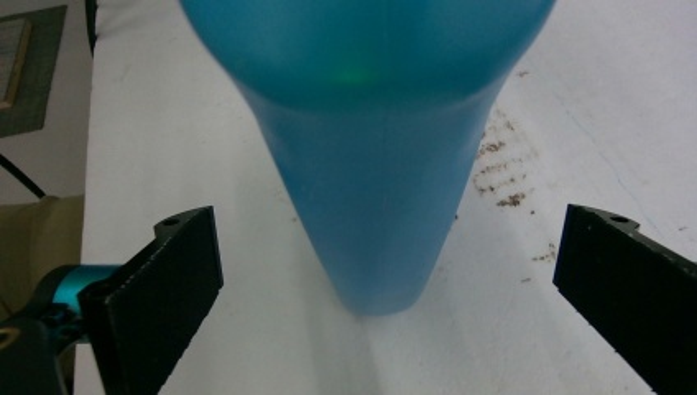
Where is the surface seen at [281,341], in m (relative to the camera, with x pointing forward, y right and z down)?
(0.169, -0.031, 0.068)

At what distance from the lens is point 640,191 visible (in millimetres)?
191

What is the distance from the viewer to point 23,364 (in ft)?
0.163

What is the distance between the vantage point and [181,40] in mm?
272

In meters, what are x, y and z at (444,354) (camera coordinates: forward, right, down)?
(0.162, 0.044, 0.071)

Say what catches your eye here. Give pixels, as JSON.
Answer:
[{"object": "bottle", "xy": [367, 165]}]

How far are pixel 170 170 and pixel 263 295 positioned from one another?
10.1 cm

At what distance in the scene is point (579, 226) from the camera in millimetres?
89

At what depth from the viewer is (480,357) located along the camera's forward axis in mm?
160

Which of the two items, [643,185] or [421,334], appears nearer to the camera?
[421,334]

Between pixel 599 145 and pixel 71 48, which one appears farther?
pixel 71 48

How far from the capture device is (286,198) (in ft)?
0.667

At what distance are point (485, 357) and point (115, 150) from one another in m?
0.245

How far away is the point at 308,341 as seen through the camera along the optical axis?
0.551ft

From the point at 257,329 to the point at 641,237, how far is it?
154mm

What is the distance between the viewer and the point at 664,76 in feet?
0.734

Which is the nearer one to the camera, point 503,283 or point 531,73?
point 503,283

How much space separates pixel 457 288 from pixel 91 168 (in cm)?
23.0
